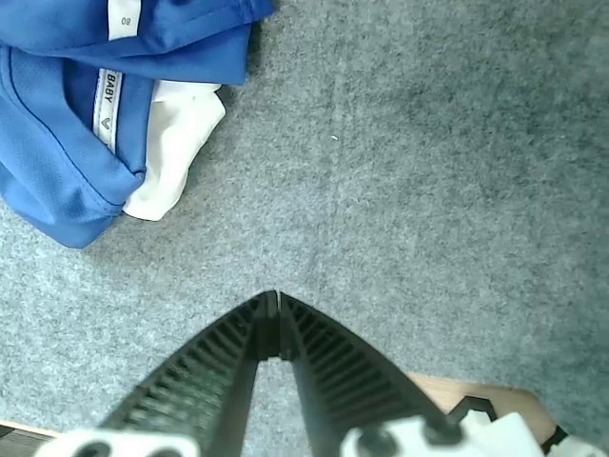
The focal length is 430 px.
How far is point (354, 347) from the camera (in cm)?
10.5
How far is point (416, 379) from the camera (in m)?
0.250
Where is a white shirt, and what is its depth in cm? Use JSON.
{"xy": [176, 142], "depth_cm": 22.1}
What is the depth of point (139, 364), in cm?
27.9
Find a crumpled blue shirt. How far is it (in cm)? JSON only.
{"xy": [58, 142], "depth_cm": 20.5}
